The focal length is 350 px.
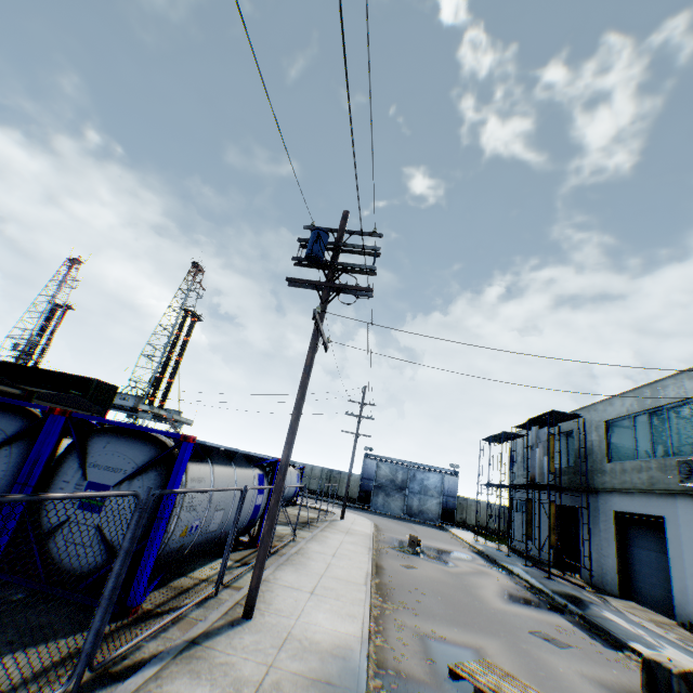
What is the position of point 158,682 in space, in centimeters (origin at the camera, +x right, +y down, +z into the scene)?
(-238, 427, 440)

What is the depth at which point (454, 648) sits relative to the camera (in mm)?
7773

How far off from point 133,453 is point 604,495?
23276 millimetres

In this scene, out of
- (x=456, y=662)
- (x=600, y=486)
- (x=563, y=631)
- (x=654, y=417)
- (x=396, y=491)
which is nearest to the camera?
(x=456, y=662)

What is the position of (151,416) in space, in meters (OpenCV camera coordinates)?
(-30.39, 10.86, 53.88)

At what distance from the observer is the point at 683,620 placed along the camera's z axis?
1359cm

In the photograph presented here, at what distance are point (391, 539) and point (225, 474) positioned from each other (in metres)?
16.4

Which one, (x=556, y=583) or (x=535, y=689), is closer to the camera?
(x=535, y=689)

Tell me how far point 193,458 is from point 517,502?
106ft

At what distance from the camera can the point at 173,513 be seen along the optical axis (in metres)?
6.70

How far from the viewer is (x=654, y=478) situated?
52.1 feet

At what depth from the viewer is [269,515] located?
23.8 feet

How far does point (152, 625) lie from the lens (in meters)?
5.70

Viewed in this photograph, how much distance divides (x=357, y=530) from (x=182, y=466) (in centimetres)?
1755

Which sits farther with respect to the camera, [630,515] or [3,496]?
[630,515]

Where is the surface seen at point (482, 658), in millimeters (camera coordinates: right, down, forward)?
(2790, 6413, 7113)

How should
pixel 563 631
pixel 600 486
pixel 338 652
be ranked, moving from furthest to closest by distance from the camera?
pixel 600 486 > pixel 563 631 > pixel 338 652

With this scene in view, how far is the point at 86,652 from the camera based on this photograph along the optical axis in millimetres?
3957

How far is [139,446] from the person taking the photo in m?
7.02

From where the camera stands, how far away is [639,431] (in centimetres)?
1752

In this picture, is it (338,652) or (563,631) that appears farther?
(563,631)

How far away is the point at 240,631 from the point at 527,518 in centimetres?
2160

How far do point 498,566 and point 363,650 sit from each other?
56.8ft
